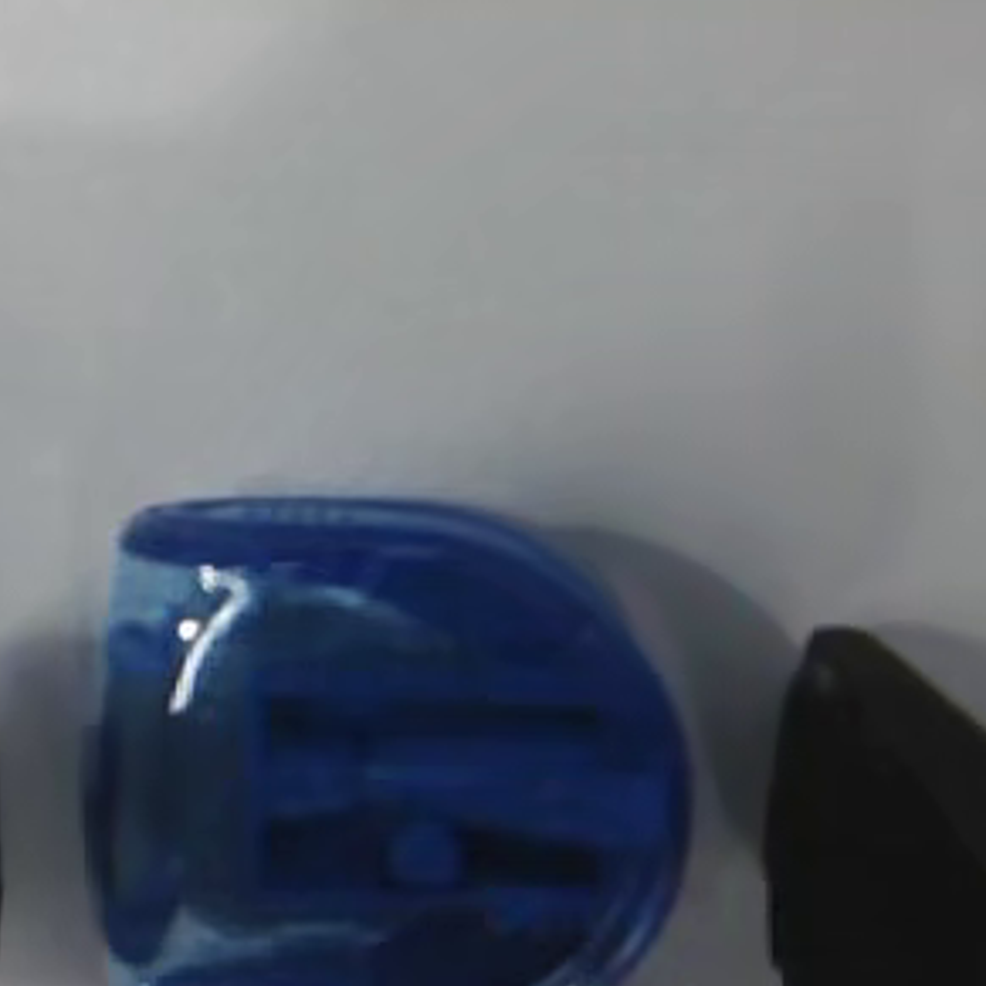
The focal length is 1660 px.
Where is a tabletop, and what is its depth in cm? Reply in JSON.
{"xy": [313, 93], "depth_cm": 12.7}
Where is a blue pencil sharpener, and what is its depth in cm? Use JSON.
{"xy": [391, 825], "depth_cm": 11.1}
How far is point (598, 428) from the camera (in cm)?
12.7
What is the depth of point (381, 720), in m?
0.112
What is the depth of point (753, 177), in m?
0.127
